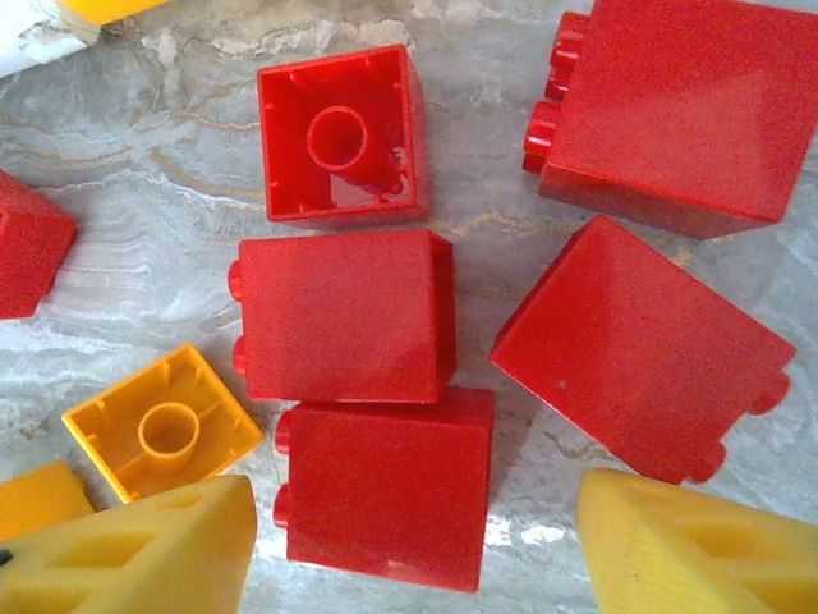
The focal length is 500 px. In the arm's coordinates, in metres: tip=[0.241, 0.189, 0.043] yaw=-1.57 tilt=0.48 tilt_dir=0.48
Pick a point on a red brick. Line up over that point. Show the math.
Red brick: at (384, 493)
Where the gripper would land: (416, 496)
Offset right in the image: about -0.006 m
Offset up in the image: about 0.001 m
Image right, in the arm's axes = (cos(yaw), sin(yaw)) = (cos(-1.57), sin(-1.57)) = (0.001, -1.000)
Image up, in the arm's axes = (-sin(yaw), cos(yaw)) = (1.000, 0.001)
Move = offset right * image right + offset up * image up = -0.006 * (0.001, -1.000) + 0.001 * (1.000, 0.001) = (0.001, 0.006) m
New position = tip + move = (0.241, 0.189) + (0.001, 0.006) = (0.242, 0.195) m
Distance to move = sqrt(0.001^2 + 0.006^2) = 0.006 m
Lined up to begin with (within 0.02 m)? 0.006 < 0.02, so yes
